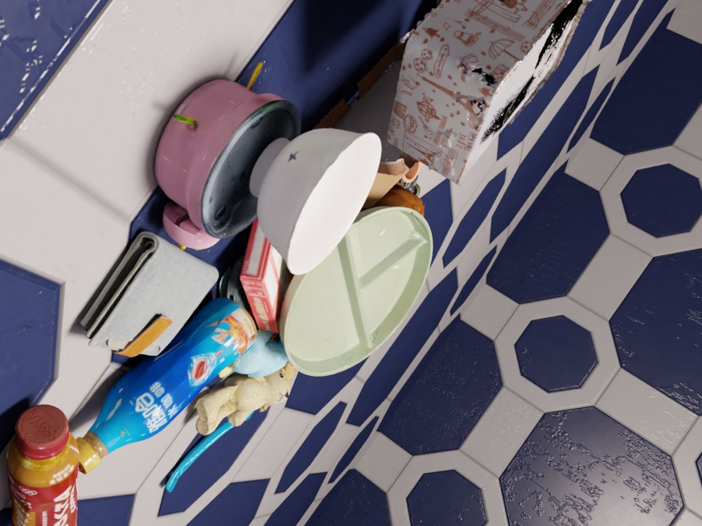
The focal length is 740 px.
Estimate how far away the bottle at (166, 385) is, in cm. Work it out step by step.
Opposite edges: (78, 457), (248, 312)
True span: about 21.4 cm
Apparent span = sqrt((248 - 78)^2 + (457 - 312)^2) = 223 px
Depth = focal length * true span / apparent span = 740 * 21.4 / 223 = 71.0 cm
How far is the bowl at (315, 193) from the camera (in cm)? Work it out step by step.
Opposite edges: (308, 131), (308, 272)
True span: about 10.6 cm
Apparent span = 272 - 131 = 141 px
Depth = focal length * true span / apparent span = 740 * 10.6 / 141 = 55.6 cm
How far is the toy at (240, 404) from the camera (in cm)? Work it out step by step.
Opposite edges: (195, 426), (297, 370)
True span: about 14.9 cm
Apparent span = sqrt((297 - 195)^2 + (426 - 370)^2) = 116 px
Depth = focal length * true span / apparent span = 740 * 14.9 / 116 = 95.1 cm
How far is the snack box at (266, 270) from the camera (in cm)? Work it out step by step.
Opposite edges: (254, 221), (278, 333)
True span: about 12.3 cm
Apparent span = sqrt((278 - 254)^2 + (333 - 221)^2) = 115 px
Depth = focal length * true span / apparent span = 740 * 12.3 / 115 = 79.1 cm
